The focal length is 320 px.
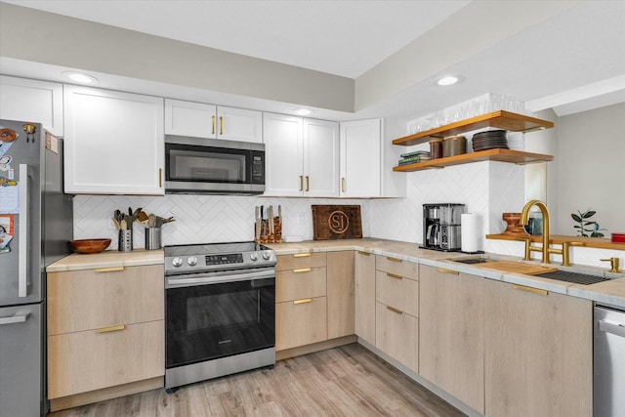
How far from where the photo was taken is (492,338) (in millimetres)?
1740

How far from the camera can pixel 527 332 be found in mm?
1566

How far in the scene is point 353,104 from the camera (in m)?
2.92

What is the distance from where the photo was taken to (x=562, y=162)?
11.4 ft

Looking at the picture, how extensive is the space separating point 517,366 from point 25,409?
2.67 meters

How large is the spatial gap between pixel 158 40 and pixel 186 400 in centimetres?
244

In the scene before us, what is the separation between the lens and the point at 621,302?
1.23 meters

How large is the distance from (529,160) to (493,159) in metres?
0.29

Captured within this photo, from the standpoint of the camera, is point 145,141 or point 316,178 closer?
point 145,141

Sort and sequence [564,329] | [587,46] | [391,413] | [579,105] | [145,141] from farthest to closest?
[579,105] → [145,141] → [391,413] → [587,46] → [564,329]

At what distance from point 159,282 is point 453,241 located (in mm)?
2211

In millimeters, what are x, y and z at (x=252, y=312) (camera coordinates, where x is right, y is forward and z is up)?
(-461, 2469, -795)

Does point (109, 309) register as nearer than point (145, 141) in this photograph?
Yes

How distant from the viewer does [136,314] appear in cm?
213

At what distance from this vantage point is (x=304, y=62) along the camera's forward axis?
2.59 m

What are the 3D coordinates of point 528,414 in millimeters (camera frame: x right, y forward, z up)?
(1049, 1560, -999)

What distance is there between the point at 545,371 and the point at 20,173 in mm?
2861

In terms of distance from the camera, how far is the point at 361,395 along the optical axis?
220cm

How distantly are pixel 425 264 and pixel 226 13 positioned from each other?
2.04 m

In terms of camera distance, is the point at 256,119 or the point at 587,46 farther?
the point at 256,119

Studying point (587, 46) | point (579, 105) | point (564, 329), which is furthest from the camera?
point (579, 105)

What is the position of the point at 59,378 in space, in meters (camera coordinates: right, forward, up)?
(-1.54, 1.95, -1.03)

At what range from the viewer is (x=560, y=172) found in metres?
3.46
